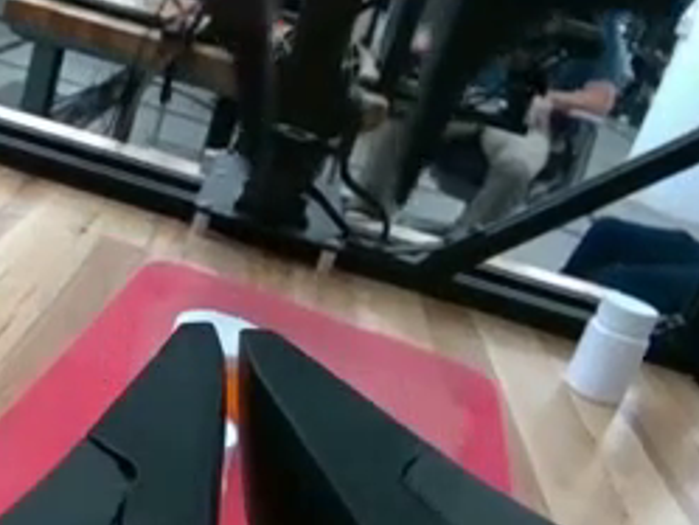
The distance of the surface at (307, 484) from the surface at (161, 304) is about 37 centimetres.
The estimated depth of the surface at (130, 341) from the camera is 38 centimetres.
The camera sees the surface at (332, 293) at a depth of 71 centimetres.
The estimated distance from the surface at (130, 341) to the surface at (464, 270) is 43 centimetres.
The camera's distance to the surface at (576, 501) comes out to 53 centimetres.
